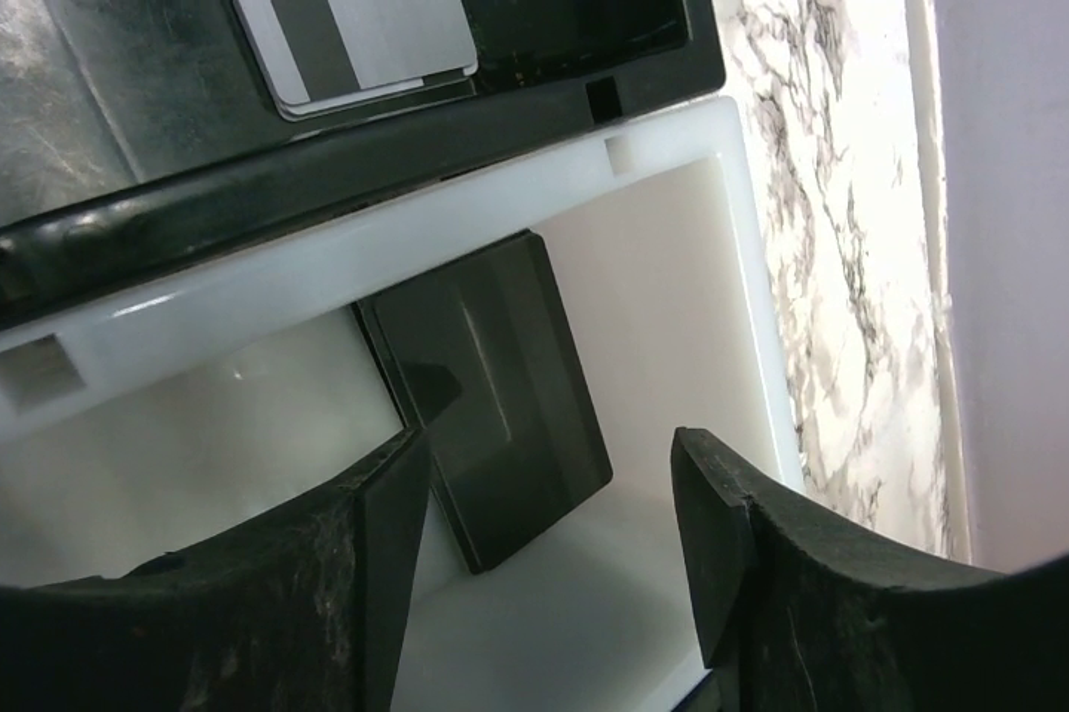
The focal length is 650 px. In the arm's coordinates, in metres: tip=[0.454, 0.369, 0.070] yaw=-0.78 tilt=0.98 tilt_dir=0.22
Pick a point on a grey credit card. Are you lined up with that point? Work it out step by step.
Grey credit card: at (348, 52)
Where the gripper would land if it went straight down: (464, 414)
Error right in the image ≈ -0.029 m
Error up in the image ≈ 0.092 m
Image right, in the arm's axes = (cos(yaw), sin(yaw)) = (cos(-0.78), sin(-0.78)) = (0.711, -0.703)
Image up, in the arm's axes = (-sin(yaw), cos(yaw)) = (0.703, 0.711)
Move = error right · image right + error up · image up = -0.029 · (0.711, -0.703) + 0.092 · (0.703, 0.711) = (0.044, 0.086) m
Target = tip + move = (0.454, 0.369) + (0.044, 0.086) = (0.498, 0.455) m
Length of the move = √(0.044² + 0.086²) = 0.097 m
Lined up (within 0.02 m)? 0.097 ≥ 0.02, so no
